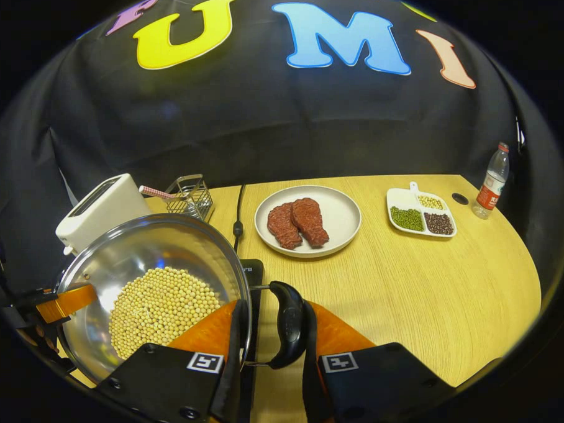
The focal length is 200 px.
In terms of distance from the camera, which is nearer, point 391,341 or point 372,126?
point 391,341

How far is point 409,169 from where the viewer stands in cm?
53.5

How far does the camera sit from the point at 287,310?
0.111 meters

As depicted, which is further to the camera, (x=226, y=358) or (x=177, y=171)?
(x=177, y=171)

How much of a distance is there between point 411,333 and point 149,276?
0.372 m

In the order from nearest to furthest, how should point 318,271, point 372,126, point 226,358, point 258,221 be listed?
point 226,358
point 318,271
point 258,221
point 372,126

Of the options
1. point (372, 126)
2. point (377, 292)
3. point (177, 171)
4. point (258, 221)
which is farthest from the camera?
point (177, 171)

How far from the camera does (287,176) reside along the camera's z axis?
22.98 inches

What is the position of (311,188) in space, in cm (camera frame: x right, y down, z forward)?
(7.0, -6.1, 46.2)

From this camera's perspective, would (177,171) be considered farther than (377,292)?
Yes

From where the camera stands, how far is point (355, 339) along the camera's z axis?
0.259 feet

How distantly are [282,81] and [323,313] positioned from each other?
1.763 feet

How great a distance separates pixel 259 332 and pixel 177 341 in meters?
0.185

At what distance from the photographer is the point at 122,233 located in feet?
0.661

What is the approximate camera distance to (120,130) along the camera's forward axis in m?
0.420

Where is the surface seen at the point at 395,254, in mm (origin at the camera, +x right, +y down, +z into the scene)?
(205, 84, 307)

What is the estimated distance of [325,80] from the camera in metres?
0.401

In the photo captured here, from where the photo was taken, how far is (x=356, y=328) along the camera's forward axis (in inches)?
8.42

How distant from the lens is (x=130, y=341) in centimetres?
12.8

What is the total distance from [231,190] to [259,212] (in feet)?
0.594

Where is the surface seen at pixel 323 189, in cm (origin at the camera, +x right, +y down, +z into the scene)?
(9.8, -5.9, 45.3)

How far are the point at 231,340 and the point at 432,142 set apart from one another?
0.717 m

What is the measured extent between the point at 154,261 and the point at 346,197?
381mm
